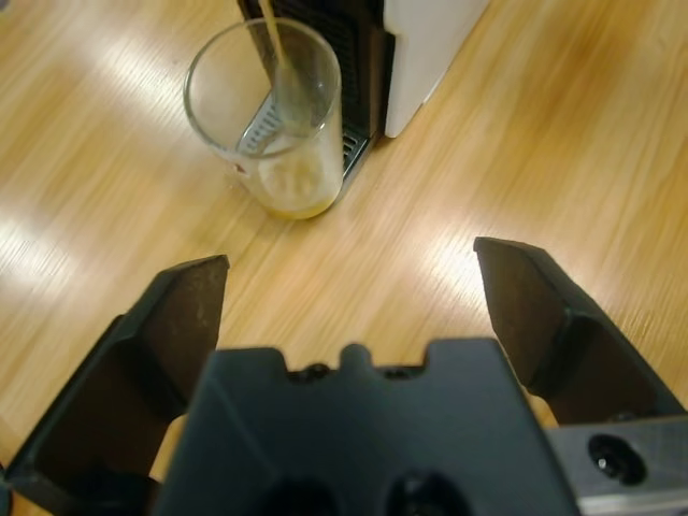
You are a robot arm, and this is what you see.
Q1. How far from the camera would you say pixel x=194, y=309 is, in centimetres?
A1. Maybe 9.4 cm.

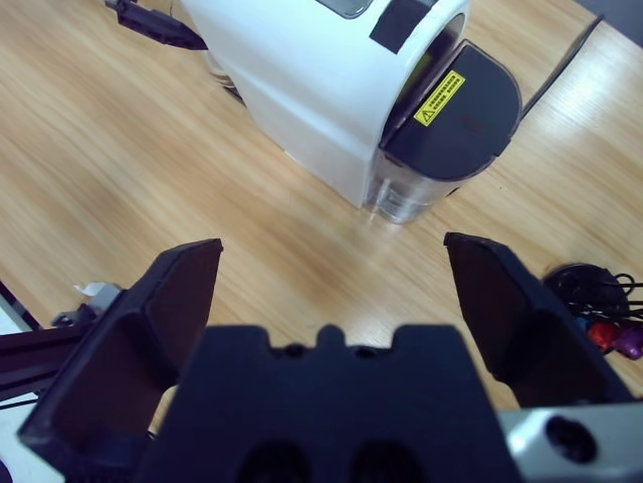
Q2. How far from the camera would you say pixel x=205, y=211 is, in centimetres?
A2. Maybe 38.8 cm.

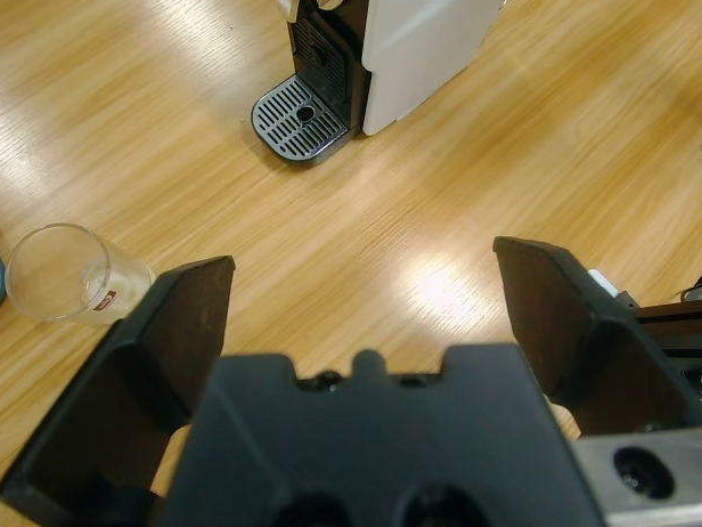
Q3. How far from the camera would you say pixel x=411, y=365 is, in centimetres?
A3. Maybe 33.3 cm.

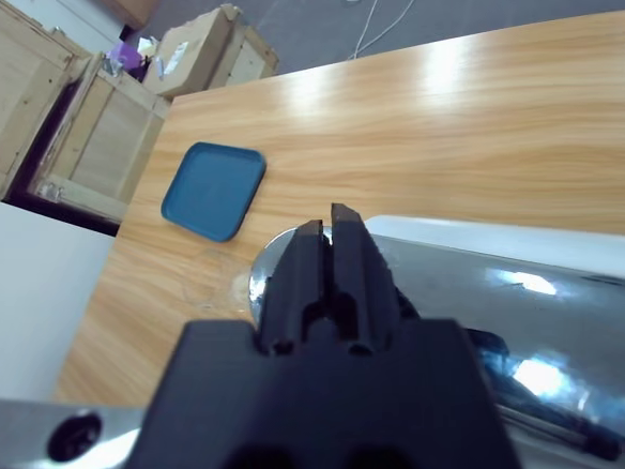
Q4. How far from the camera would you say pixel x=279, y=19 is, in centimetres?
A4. Maybe 215.0 cm.

